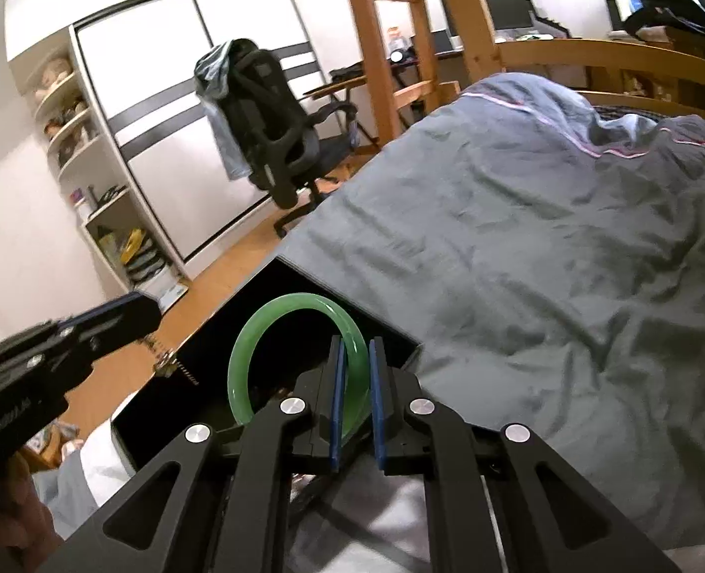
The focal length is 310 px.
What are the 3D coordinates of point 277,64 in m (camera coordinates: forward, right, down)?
(0.984, -0.309, -0.891)

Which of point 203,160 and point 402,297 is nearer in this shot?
point 402,297

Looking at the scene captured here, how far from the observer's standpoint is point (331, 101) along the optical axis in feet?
6.55

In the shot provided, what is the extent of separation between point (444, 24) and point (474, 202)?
1949 mm

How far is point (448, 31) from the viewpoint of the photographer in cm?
130.2

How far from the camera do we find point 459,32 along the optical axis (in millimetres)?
562

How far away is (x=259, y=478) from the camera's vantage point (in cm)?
5.5

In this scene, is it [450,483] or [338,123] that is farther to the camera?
[338,123]

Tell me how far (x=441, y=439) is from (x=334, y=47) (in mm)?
2726

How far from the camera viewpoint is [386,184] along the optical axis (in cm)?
33.0

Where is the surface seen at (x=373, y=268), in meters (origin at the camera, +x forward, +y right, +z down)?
(0.261, 0.018, -0.015)

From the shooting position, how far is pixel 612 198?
0.24m

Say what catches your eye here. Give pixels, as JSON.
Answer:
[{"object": "green bangle", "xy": [258, 334]}]

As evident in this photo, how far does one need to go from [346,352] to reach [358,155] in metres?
2.45

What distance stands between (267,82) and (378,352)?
133.3 centimetres

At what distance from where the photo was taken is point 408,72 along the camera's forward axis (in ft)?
5.32

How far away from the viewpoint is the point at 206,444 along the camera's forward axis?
6.2 cm

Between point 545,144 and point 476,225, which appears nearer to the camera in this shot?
point 476,225
